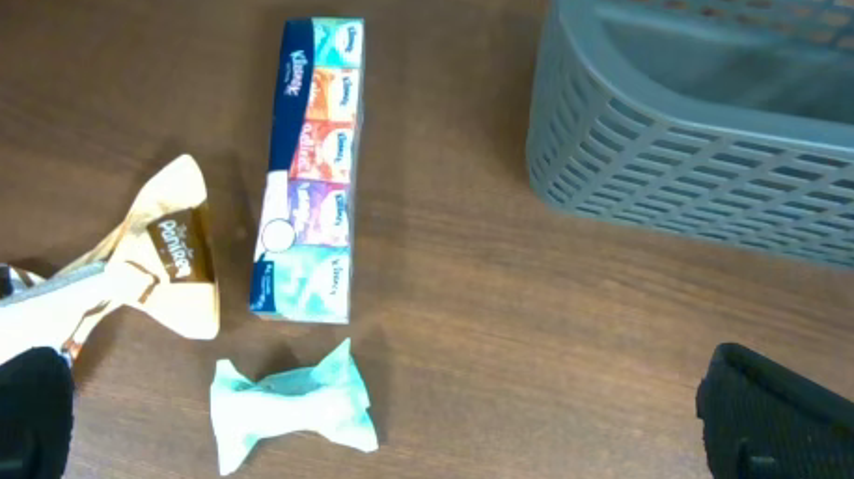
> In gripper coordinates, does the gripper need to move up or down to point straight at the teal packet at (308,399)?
down
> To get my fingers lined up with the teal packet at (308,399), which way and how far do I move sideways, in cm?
7.4 centimetres left
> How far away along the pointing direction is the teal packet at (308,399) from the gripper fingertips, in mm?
244 millimetres
